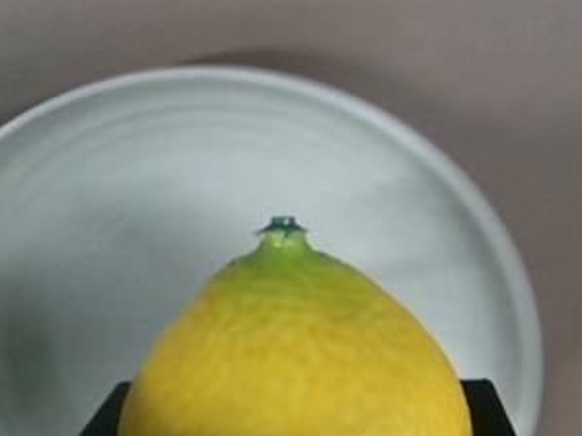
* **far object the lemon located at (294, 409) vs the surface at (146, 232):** The surface at (146, 232).
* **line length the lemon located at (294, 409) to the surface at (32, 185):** 13.4 cm.
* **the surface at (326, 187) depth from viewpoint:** 22.5 cm.
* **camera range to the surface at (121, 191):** 22.5 cm.
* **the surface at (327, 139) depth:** 21.8 cm.
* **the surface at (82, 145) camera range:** 21.6 cm.
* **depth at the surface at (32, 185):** 21.9 cm.
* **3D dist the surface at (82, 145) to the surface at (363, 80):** 8.2 cm.
